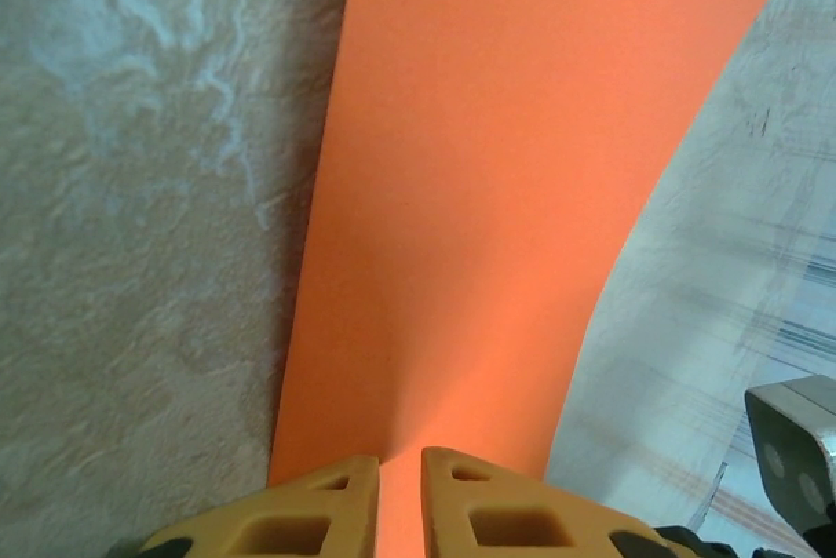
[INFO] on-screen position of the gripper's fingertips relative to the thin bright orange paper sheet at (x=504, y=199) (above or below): below
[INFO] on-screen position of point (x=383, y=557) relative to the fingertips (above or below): below
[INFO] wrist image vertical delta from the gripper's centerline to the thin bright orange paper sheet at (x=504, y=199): 40 mm up
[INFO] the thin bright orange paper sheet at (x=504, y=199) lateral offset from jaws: 21 mm to the right
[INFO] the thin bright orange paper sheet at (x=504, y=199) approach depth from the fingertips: 30 mm
